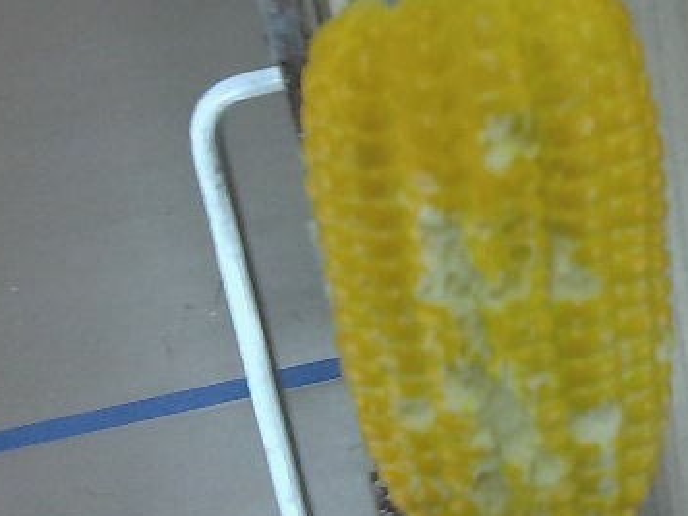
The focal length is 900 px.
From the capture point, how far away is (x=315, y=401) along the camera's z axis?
0.440 m

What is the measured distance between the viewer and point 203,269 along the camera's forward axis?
42.8cm

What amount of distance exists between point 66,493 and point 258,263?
0.144m

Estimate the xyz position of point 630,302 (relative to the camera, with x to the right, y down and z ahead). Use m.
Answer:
(0.037, 0.006, 0.113)

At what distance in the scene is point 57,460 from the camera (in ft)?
1.461

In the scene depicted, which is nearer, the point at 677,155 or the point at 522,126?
the point at 522,126

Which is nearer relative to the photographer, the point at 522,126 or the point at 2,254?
the point at 522,126

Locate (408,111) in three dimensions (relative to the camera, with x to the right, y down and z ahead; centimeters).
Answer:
(0.8, -1.8, 10.6)

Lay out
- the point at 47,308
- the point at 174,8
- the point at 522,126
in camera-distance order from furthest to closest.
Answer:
1. the point at 47,308
2. the point at 174,8
3. the point at 522,126

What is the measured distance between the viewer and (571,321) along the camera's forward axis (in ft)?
0.368

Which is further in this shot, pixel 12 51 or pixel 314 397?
pixel 314 397

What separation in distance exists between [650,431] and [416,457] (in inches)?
1.28

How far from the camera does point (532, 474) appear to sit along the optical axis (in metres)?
0.118

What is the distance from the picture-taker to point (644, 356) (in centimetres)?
11.7

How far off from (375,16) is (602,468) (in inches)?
2.62

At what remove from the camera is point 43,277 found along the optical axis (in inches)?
16.86

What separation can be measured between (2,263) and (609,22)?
371mm

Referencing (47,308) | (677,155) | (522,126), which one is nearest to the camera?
(522,126)

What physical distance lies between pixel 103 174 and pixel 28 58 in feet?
0.195

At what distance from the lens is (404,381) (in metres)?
0.119

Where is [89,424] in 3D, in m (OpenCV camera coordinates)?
(-0.119, 0.078, 0.442)

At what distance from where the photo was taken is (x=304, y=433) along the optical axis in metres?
0.443
